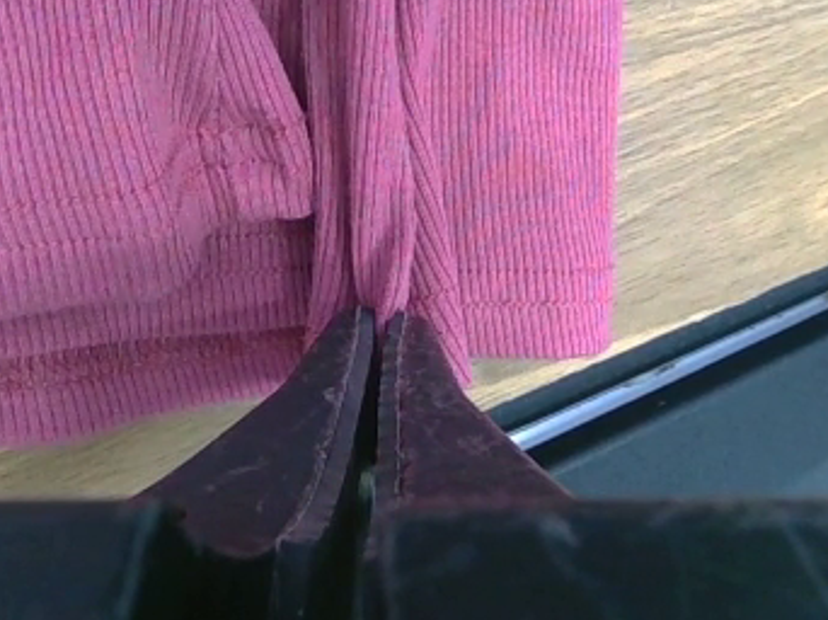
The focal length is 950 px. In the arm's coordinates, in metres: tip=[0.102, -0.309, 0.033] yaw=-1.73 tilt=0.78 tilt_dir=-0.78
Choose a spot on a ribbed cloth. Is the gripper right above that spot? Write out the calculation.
Ribbed cloth: at (131, 6)
Going straight down, the gripper lands at: (329, 296)
Error right in the image ≈ -0.030 m
Error up in the image ≈ 0.051 m
Image right, in the arm's axes = (cos(yaw), sin(yaw)) = (cos(-1.73), sin(-1.73)) = (-0.159, -0.987)
Image up, in the arm's axes = (-sin(yaw), cos(yaw)) = (0.987, -0.159)
Move = error right × image right + error up × image up = -0.030 × (-0.159, -0.987) + 0.051 × (0.987, -0.159) = (0.055, 0.022) m
Goal = tip + move = (0.102, -0.309) + (0.055, 0.022) = (0.157, -0.287) m
Length of the move = √(0.055² + 0.022²) = 0.059 m
Lined up (within 0.02 m)? 0.059 ≥ 0.02, so no
